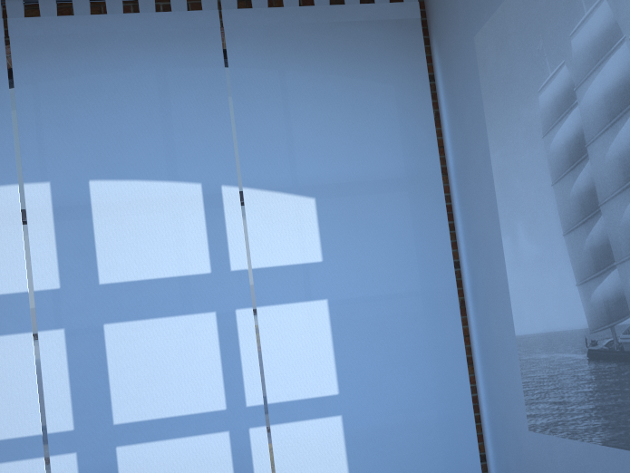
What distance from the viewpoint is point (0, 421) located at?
4825mm

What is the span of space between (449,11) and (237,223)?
1932 millimetres

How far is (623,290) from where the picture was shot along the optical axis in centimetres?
341

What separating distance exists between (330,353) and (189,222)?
1.23 metres

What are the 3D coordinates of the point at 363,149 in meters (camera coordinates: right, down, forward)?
(0.32, -0.58, 5.42)

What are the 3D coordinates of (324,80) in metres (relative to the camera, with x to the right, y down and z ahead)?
(0.06, -1.04, 5.46)

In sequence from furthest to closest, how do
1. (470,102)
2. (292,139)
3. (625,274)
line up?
(292,139) → (470,102) → (625,274)

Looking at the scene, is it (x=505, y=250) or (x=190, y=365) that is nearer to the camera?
(x=505, y=250)

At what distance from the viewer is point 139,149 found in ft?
17.1

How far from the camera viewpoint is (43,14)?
207 inches

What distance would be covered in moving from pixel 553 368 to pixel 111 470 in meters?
2.70

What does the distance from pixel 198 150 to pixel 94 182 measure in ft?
2.24

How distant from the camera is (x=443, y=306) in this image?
533 centimetres

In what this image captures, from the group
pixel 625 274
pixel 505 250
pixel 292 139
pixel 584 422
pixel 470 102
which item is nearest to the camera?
pixel 625 274

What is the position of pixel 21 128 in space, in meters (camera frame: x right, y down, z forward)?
(-1.82, -0.67, 5.12)

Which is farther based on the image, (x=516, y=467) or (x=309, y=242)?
(x=309, y=242)

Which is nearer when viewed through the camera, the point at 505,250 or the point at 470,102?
the point at 505,250

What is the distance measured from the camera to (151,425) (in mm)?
4945

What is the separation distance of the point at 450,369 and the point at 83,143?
2768 mm

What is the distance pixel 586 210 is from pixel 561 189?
253 mm

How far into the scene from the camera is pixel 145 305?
5056 mm

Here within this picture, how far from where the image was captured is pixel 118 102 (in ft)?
17.2

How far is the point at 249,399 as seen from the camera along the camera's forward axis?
5051 mm
